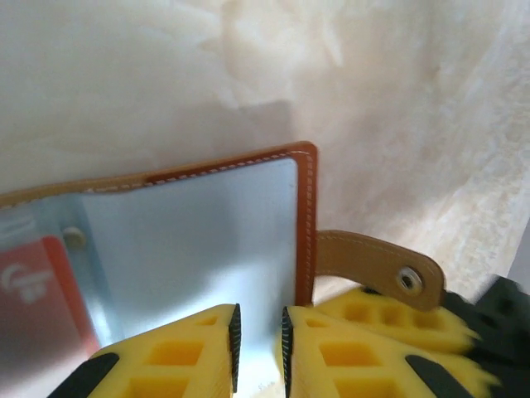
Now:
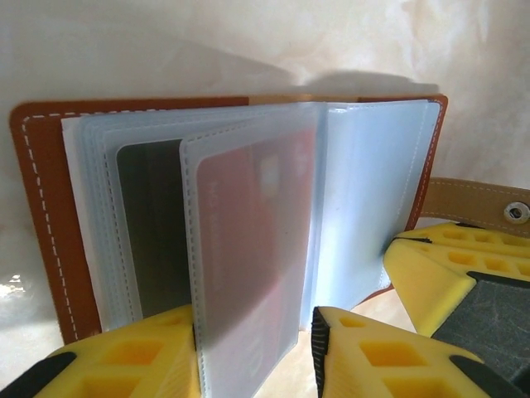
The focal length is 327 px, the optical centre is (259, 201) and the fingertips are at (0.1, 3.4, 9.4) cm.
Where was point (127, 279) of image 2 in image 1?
out of view
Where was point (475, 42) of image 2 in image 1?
[328, 68]
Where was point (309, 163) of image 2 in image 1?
[57, 277]
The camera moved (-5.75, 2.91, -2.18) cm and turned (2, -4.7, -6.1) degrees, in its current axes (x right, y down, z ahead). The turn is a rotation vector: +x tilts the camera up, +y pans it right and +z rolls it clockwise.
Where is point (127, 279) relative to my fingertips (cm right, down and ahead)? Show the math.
In image 1: out of view, so can't triangulate
Estimated depth ≈ 8.4 cm
Right of the camera = (x - centre x) * depth / focal length = (127 - 259) * 8.4 / 327 = -3.4 cm
Down from the camera = (y - centre y) * depth / focal length = (279 - 201) * 8.4 / 327 = 2.0 cm
From the fingertips = (right, down, depth) - fingertips = (-3.4, 2.0, 8.4) - (0.1, 3.4, 9.4) = (-3.5, -1.4, -1.0) cm
Between the fingers? maybe
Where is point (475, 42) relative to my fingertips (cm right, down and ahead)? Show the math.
In image 1: (328, 68)
Lens distortion: small
Without the rotation = (328, 68) rotated by (-2, 4.7, 6.1) degrees = (369, 88)
Parallax in x = 369 - 475 = -106 px
Pixels from centre = 369 - 259 = 110 px
Depth = (focal length * move right - pixels from centre * move ahead) / parallax = (327 * (-5.75) - 110 * (-2.18)) / (-106) = (-1880.25 - (-239.8)) / (-106) = -1640.45 / (-106) = 15.5 cm
Right of the camera ≈ 10.4 cm
Down from the camera ≈ -7.6 cm
From the fingertips = (right, down, depth) - fingertips = (10.4, -7.6, 15.5) - (0.1, 3.4, 9.4) = (10.3, -11.0, 6.1) cm
Between the fingers? no
